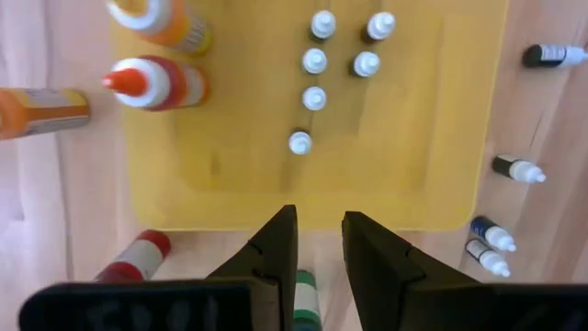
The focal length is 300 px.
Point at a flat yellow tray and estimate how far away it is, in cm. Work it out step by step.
Position in the image: (230, 138)
Edge pixels: (123, 115), (489, 115)
Size in the image = 489 - 123 = 366 px
True size ≈ 33.2 cm
Distance = focal length · true size / size in the image = 300 · 33.2 / 366 = 27.2 cm
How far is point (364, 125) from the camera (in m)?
0.271
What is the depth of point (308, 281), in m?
0.292
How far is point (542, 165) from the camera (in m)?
0.284
